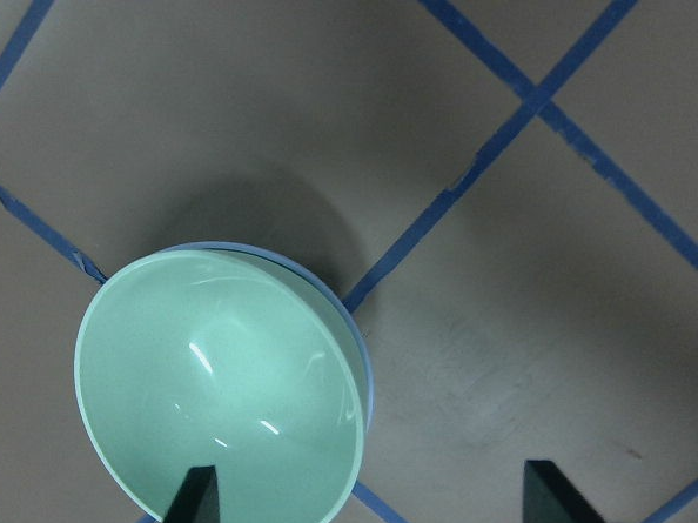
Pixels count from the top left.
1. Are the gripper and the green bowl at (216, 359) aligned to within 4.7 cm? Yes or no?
No
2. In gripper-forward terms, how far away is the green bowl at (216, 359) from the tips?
Around 0.170 m
